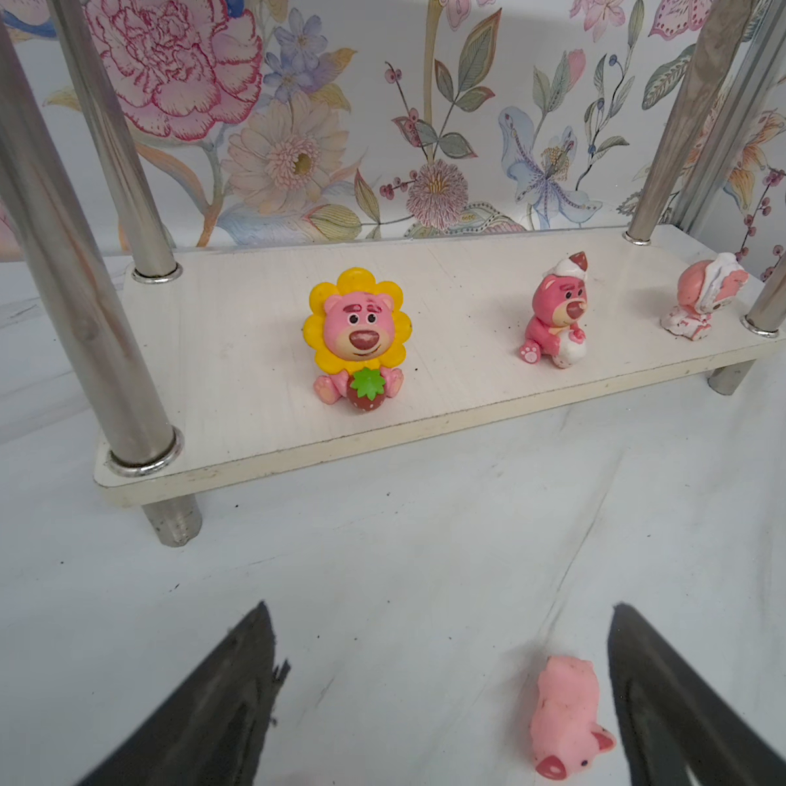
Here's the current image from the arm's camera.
> teleop here, will the round pink-and-white toy near (702,292) fit between the pads at 80 millimetres open? Reply YES or NO.
YES.
> How far away from the viewer does the dark pink bear sit? A rough figure will do. Say it as you would aloud.
Two hundred seventy-nine millimetres.
> Do you think the round pink-and-white toy near (702,292) or the yellow-maned toy near (358,341) is closer to the camera?
The yellow-maned toy.
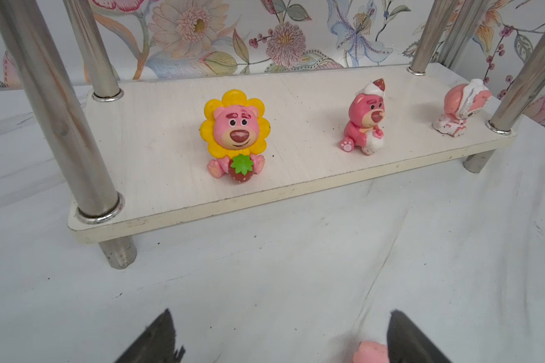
> teleop here, will the dark pink bear fit between the pads at 14 millimetres open? Reply YES or NO.
NO.
> How far away from the viewer does the dark pink bear sit? A rough figure will do. Say it as you would aloud.
Two hundred seventy-two millimetres.
> Do you think the round pink-and-white toy near (462,106) or the yellow-maned toy near (235,133) is closer to the camera?
The yellow-maned toy.
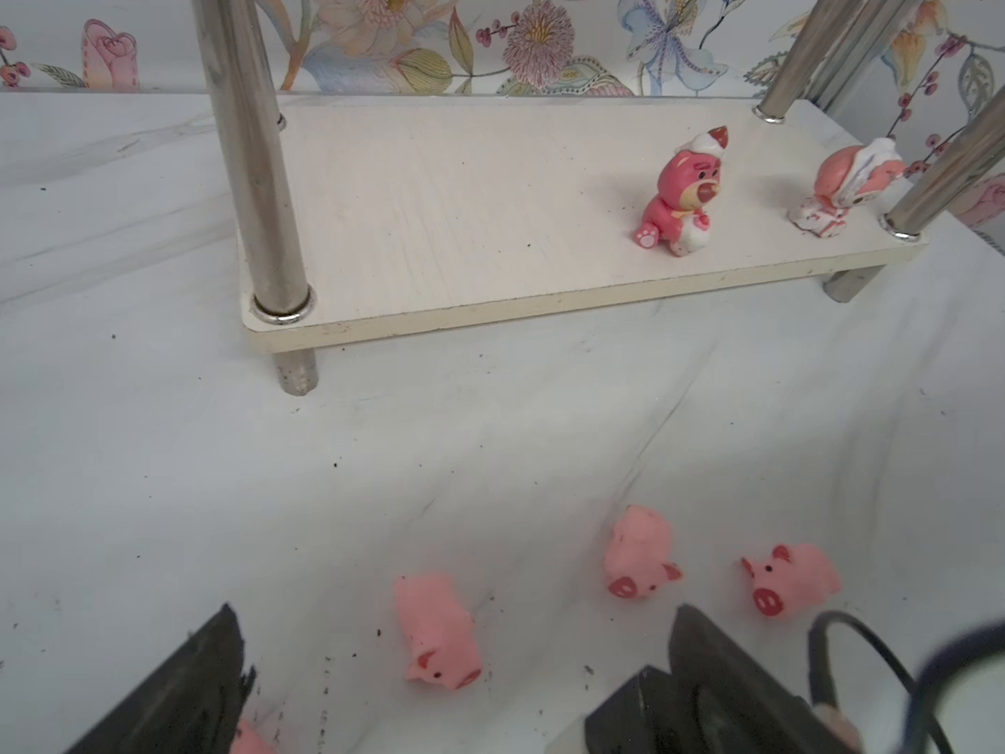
> teleop here, will the pig fit between the pads at 10 millimetres open? Reply YES or NO.
NO.
> How far away from the viewer does the pig sit? A rough figure will do. Say it as you would aloud.
One hundred ninety-seven millimetres.
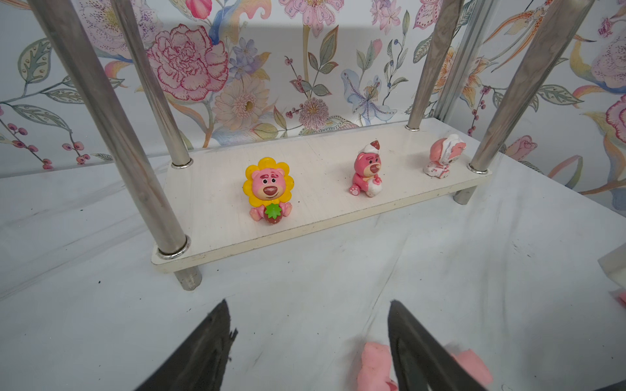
> How far away from the viewer does the dark pink bear sit? A rough figure will do. Say it as you would aloud.
Two hundred eighty-five millimetres.
